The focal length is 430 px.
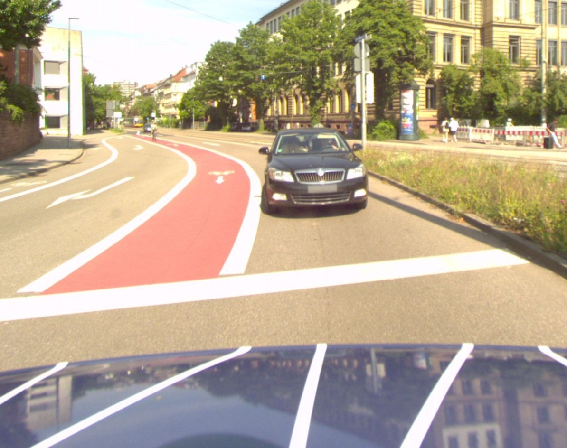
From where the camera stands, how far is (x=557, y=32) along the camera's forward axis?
41181 mm

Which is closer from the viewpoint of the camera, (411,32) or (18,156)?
(18,156)

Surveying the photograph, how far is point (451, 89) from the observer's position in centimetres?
3838

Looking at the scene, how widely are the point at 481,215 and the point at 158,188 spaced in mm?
8718

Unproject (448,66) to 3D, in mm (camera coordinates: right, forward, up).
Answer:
(15590, 37327, 14484)

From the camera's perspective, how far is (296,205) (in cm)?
679

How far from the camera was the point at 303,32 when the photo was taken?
41.3m

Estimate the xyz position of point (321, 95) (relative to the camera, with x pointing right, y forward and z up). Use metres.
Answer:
(4.26, 45.40, 13.98)

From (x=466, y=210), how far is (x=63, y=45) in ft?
201

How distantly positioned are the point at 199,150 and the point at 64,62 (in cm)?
4024

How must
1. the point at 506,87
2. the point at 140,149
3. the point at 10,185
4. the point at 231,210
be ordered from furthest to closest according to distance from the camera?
the point at 506,87, the point at 140,149, the point at 10,185, the point at 231,210

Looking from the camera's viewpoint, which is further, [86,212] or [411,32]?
[411,32]

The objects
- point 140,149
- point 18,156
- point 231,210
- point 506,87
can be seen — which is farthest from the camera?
point 506,87

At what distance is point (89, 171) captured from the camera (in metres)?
17.3

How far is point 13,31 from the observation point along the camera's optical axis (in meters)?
21.1

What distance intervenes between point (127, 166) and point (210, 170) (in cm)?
465

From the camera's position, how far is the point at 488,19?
129ft

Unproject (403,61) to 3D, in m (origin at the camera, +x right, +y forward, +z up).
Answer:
(9.91, 32.93, 13.12)

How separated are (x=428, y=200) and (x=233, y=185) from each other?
19.2 ft

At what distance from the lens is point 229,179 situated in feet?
43.6

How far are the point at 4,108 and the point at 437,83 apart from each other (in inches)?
1378

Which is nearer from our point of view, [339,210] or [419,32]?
[339,210]

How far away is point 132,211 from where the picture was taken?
363 inches
